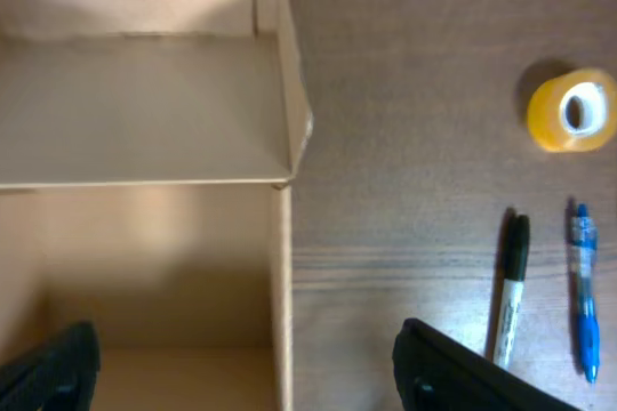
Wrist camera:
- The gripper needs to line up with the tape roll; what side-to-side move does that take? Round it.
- 0.24 meters right.
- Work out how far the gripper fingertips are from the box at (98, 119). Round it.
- Approx. 0.17 meters.
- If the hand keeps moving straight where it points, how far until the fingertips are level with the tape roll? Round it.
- Approx. 0.21 meters.
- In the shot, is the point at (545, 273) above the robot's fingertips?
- Yes.
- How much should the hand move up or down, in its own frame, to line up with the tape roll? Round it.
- 0.02 meters up.
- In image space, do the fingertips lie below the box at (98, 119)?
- Yes.
